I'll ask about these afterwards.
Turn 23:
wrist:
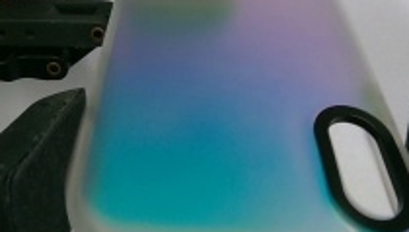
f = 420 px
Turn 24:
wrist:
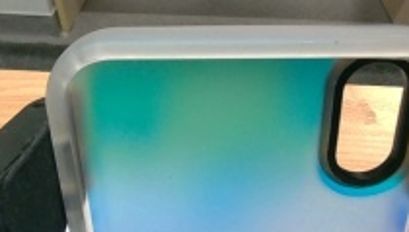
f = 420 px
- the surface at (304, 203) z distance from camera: 9.3 cm
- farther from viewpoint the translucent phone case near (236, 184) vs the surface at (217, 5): The surface at (217, 5)
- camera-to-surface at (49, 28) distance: 142.1 cm
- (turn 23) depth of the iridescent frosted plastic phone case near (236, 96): 8.8 cm
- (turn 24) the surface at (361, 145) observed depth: 26.6 cm
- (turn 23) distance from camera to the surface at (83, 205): 7.5 cm
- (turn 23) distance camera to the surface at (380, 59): 25.2 cm
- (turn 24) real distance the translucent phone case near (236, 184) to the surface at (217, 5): 154.8 cm
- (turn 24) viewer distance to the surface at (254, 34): 7.7 cm
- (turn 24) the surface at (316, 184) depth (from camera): 9.1 cm
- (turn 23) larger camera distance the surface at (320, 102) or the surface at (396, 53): The surface at (396, 53)
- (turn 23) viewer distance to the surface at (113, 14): 10.4 cm
